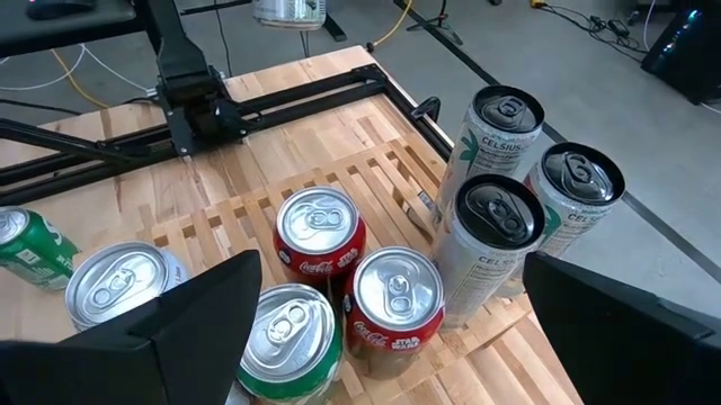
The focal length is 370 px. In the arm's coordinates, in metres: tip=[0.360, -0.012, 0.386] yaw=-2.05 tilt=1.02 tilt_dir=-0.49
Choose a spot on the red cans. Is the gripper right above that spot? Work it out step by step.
Red cans: at (321, 235)
Spot straight below the gripper: below the picture
Offset right in the picture ~ -0.038 m
Offset up in the picture ~ 0.077 m
Picture right, in the arm's axes = (cos(yaw), sin(yaw)) = (cos(-2.05), sin(-2.05)) = (-0.461, -0.887)
Picture up, in the arm's axes = (-sin(yaw), cos(yaw)) = (0.887, -0.461)
Move = offset right * picture right + offset up * picture up = -0.038 * (-0.461, -0.887) + 0.077 * (0.887, -0.461) = (0.086, -0.002) m
Goal = tip + move = (0.360, -0.012) + (0.086, -0.002) = (0.446, -0.014) m
Length of the move = sqrt(0.086**2 + (-0.002)**2) = 0.086 m
Lined up (within 0.02 m)? 0.086 >= 0.02, so no
